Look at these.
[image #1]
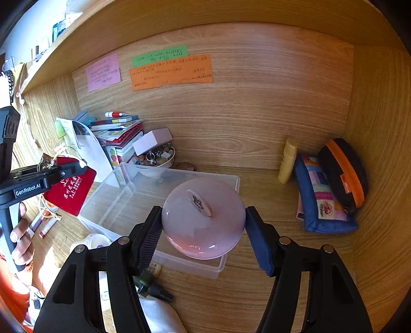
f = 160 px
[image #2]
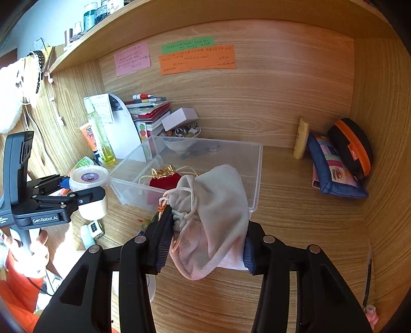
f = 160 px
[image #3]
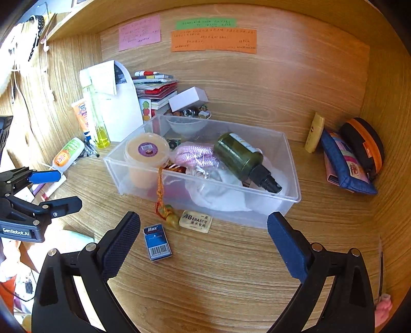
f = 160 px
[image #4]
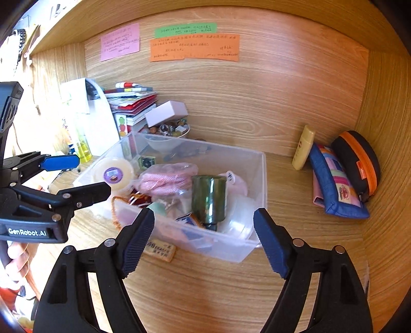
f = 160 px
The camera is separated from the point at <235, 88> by 304 mm.
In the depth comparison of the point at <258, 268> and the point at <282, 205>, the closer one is the point at <258, 268>.
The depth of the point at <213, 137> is 388 mm.
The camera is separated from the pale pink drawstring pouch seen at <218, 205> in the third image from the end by 97 mm.
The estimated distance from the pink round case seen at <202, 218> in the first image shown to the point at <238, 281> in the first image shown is 172 mm.
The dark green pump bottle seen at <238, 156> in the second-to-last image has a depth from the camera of 173 mm.
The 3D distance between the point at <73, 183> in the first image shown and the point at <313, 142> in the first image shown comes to 461 mm.
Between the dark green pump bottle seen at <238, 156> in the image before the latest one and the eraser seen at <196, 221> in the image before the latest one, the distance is 98 mm.
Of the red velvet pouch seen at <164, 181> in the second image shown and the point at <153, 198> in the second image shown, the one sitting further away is the red velvet pouch seen at <164, 181> in the second image shown.
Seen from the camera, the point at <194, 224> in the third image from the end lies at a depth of 94 mm.
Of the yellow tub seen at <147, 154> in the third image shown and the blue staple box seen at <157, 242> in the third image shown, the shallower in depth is the blue staple box.
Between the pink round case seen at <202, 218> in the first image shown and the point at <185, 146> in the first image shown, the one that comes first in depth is the pink round case seen at <202, 218> in the first image shown.
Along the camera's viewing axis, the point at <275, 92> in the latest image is 283 mm out.
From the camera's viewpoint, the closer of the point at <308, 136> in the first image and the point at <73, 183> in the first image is the point at <73, 183> in the first image.
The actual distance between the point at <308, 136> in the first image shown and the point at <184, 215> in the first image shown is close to 342 mm.
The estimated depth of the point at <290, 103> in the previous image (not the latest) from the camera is 322 mm.
